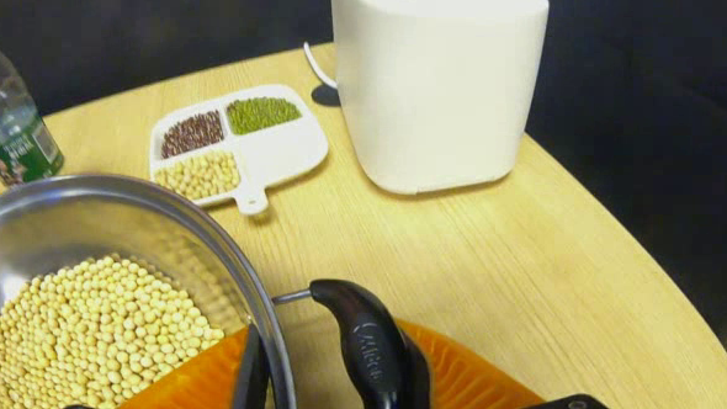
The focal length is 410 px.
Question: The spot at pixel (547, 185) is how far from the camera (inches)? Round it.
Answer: roughly 11 inches

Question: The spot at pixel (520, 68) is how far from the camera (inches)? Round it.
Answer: roughly 8 inches

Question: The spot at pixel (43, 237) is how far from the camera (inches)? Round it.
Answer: roughly 7 inches

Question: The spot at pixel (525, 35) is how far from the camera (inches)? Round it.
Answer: roughly 7 inches

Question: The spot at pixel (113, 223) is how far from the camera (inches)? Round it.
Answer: roughly 7 inches

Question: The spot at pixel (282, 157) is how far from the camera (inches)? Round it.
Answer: roughly 12 inches

